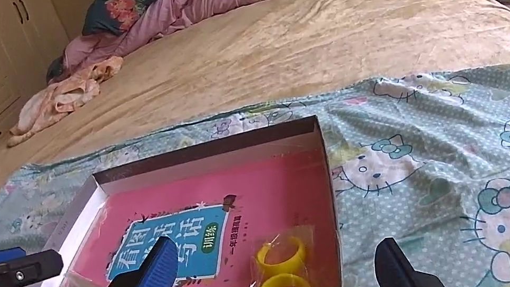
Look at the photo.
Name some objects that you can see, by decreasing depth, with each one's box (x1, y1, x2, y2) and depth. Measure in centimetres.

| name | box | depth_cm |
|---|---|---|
| pink blanket | [8, 57, 123, 147] | 91.6 |
| yellow ring | [256, 236, 306, 278] | 20.9 |

